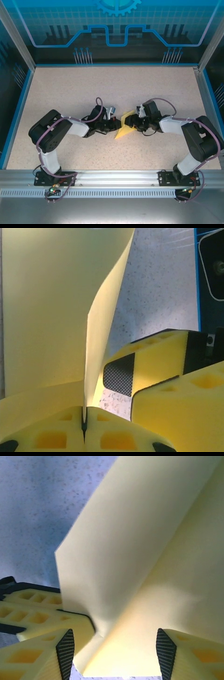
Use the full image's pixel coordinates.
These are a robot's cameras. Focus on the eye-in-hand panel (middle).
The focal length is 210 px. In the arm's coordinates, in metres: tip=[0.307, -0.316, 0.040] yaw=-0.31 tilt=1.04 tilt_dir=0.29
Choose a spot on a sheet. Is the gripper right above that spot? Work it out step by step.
Sheet: at (44, 308)
Going straight down, the gripper lands at: (47, 409)
Offset right in the image ≈ -0.002 m
Offset up in the image ≈ 0.051 m
Image right, in the arm's axes = (cos(yaw), sin(yaw)) = (cos(-0.31), sin(-0.31)) = (0.952, -0.305)
Image up, in the arm's axes = (-sin(yaw), cos(yaw)) = (0.305, 0.952)
Move = offset right · image right + offset up · image up = -0.002 · (0.952, -0.305) + 0.051 · (0.305, 0.952) = (0.014, 0.049) m
New position = tip + move = (0.307, -0.316) + (0.014, 0.049) = (0.321, -0.267) m
Length of the move = √(0.014² + 0.049²) = 0.051 m
Lined up (within 0.02 m)? 0.051 ≥ 0.02, so no
